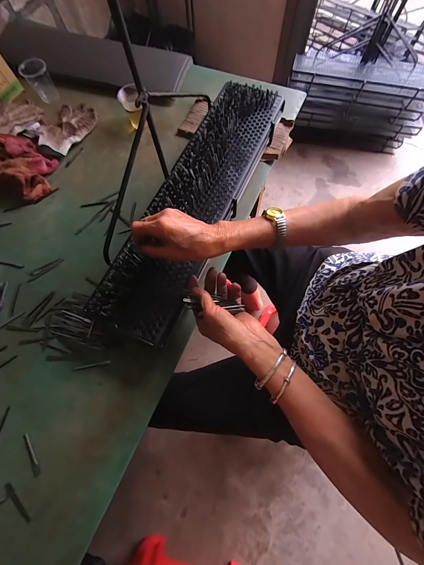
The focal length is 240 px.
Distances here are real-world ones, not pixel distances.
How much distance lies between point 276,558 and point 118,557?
503 millimetres

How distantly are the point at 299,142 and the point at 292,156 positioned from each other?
0.086 metres

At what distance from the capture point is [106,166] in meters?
0.598

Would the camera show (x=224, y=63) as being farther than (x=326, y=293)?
Yes

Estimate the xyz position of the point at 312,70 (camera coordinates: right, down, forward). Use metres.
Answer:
(0.489, -1.031, 1.182)

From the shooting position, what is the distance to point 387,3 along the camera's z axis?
130.0 centimetres

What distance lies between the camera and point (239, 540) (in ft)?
2.708

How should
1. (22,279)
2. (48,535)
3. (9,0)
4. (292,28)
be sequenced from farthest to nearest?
(292,28), (9,0), (22,279), (48,535)

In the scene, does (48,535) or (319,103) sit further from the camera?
(319,103)

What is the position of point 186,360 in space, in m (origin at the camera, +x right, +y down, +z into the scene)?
(-0.108, 0.324, 1.017)

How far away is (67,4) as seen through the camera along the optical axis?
1.001 meters

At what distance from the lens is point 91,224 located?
54.1 cm

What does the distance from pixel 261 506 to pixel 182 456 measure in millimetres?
316

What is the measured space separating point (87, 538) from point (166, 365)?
260mm

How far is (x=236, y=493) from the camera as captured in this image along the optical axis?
873 mm

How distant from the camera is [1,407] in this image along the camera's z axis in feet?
1.371

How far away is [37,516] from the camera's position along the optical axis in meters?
0.365

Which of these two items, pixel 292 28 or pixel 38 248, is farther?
pixel 292 28

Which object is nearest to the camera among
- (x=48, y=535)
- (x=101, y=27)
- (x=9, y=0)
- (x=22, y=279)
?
(x=48, y=535)

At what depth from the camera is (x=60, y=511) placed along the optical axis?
365 mm

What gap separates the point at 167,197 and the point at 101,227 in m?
0.184

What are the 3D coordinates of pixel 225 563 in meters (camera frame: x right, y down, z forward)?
(0.044, 0.907, 0.784)

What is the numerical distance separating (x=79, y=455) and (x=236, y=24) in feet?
5.678
